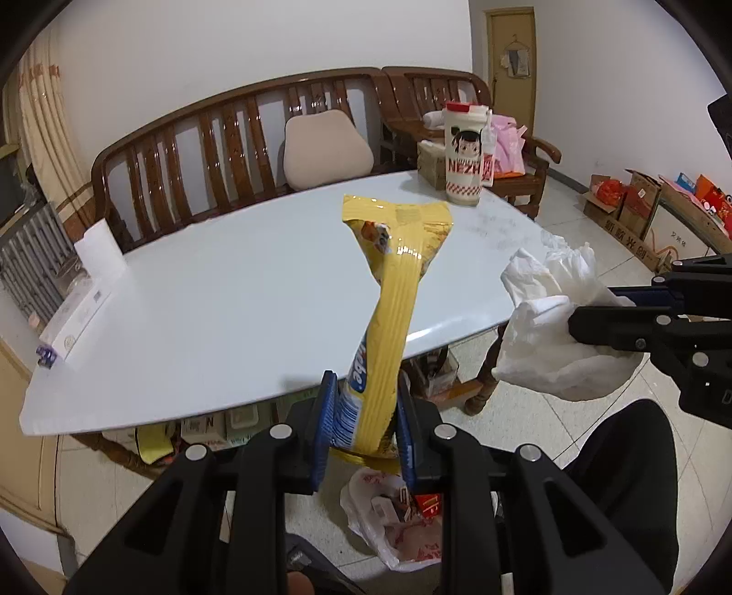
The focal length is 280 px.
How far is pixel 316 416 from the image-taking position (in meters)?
0.08

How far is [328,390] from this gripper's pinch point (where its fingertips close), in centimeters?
3.5

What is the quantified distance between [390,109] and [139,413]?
150.1 cm

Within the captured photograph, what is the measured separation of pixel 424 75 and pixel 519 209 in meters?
0.94

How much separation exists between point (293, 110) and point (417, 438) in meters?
1.52

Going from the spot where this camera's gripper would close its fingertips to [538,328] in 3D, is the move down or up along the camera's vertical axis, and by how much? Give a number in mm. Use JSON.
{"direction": "up", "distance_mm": 26}

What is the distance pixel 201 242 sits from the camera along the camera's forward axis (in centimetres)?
48.2

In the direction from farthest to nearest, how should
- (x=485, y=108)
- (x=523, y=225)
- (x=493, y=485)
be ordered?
(x=523, y=225), (x=485, y=108), (x=493, y=485)

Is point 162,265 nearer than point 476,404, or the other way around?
point 162,265

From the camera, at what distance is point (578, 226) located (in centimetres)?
144.3

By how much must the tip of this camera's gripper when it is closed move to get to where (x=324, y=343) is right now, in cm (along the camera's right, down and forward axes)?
(-4.0, 0.2, 15.7)

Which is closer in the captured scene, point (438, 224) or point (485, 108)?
point (438, 224)

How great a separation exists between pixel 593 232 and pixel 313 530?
218.6 cm

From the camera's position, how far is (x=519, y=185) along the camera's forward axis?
3.656 feet

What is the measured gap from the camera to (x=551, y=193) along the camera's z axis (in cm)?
183.1

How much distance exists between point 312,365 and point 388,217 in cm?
20.6

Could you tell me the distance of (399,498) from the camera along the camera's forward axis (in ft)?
1.71

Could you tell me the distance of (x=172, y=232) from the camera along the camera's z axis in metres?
1.12

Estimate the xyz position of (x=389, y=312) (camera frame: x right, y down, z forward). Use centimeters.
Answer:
(0.8, 0.1, 8.4)

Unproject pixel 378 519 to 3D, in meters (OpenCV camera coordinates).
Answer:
(0.026, 0.386, 0.407)

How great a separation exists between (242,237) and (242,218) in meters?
0.10

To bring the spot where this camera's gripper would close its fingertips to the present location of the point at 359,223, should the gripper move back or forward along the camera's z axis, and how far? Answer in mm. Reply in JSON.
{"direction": "back", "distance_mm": 38}

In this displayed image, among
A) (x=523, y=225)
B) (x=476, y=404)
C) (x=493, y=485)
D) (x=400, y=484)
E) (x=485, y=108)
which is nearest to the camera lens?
(x=493, y=485)

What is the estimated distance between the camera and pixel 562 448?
0.59 metres

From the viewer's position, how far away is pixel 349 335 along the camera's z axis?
293 millimetres

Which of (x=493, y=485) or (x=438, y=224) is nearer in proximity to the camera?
(x=493, y=485)

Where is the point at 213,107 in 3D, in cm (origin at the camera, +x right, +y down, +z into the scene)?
(-74.0, -98.7, 96.9)
